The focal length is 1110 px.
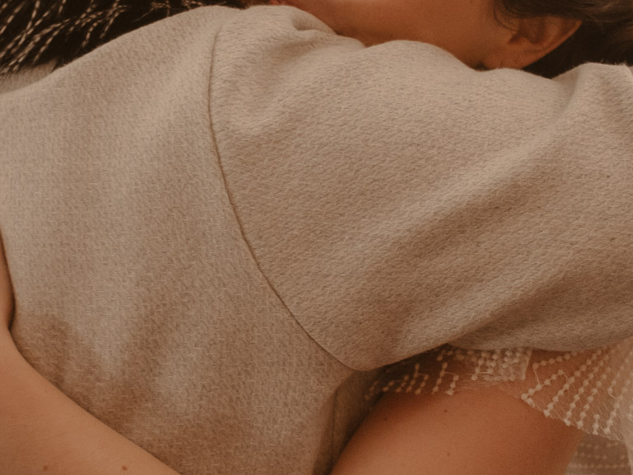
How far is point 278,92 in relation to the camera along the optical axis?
685 mm

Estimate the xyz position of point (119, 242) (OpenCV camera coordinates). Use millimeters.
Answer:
(-126, 3, 708)

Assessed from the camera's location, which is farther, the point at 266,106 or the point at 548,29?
the point at 548,29

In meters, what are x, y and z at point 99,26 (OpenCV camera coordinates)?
(-0.16, -0.16, 0.81)

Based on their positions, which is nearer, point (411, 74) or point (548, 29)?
point (411, 74)

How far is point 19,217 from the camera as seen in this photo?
2.57 ft

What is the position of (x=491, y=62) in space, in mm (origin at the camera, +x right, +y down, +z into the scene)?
(153, -154, 973)

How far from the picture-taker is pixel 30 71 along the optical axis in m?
0.82

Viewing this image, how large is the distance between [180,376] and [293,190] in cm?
15

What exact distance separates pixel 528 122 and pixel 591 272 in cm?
10

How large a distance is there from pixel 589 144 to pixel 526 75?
4.1 inches

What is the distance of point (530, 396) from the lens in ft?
2.43

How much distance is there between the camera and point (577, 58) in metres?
1.00

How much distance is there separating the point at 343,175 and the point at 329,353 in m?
0.12

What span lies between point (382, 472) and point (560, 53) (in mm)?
454

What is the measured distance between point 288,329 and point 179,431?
113 millimetres

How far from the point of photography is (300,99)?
2.21 feet

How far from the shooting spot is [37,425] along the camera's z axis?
28.8 inches

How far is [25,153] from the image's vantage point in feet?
2.53

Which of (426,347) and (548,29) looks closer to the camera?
(426,347)

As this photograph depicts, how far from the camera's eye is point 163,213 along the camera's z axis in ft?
2.26
